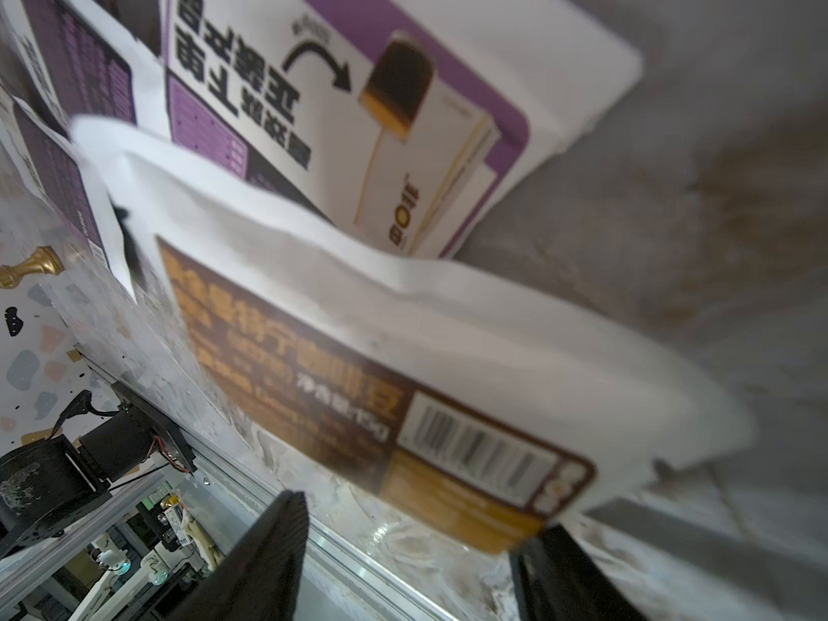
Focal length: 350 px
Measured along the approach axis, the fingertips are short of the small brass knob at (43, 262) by 260 millimetres.
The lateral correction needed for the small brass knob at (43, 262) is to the left.
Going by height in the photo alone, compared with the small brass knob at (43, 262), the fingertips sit lower.
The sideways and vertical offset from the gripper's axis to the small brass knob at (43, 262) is 362 millimetres to the left and 27 millimetres down.
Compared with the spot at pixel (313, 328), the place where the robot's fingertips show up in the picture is lower.
